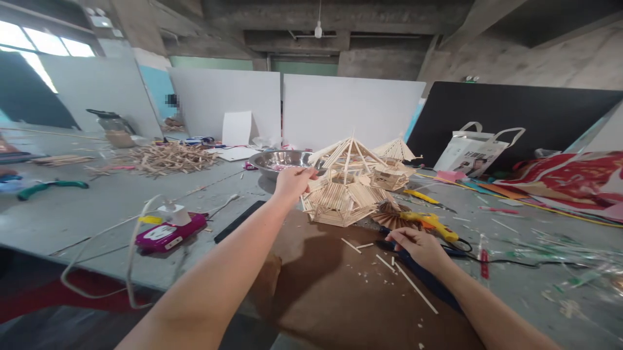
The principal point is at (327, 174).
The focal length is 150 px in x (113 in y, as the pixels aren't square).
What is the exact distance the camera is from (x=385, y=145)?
2.035 feet

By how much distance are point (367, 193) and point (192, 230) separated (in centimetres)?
40.9

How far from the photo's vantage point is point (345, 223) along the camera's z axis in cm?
39.5

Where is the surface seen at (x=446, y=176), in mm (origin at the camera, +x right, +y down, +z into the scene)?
(576, 16, 751)

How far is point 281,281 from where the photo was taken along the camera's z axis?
0.255 metres

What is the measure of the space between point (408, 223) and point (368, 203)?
0.536ft

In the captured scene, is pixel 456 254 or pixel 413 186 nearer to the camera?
pixel 456 254

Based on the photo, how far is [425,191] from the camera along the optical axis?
2.170 feet

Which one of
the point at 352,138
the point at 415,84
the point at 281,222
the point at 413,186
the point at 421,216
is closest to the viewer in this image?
the point at 281,222

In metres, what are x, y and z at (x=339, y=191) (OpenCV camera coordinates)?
(0.028, 0.057, 0.365)

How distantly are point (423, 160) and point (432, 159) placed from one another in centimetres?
5.3

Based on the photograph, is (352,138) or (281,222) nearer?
(281,222)

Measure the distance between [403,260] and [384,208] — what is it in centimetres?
19.0

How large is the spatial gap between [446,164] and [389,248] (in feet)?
2.663

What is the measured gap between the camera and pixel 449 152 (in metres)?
0.857

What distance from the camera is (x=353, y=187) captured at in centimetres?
38.0

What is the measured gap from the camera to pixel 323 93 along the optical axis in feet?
3.008

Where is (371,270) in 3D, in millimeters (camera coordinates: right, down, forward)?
(81, 242, 289)

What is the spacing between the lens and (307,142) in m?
1.106

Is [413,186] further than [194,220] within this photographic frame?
Yes

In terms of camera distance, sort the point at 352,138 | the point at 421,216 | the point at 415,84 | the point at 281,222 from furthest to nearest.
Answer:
the point at 415,84, the point at 421,216, the point at 352,138, the point at 281,222

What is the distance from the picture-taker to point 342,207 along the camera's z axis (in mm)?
344

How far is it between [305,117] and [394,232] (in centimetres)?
99.0
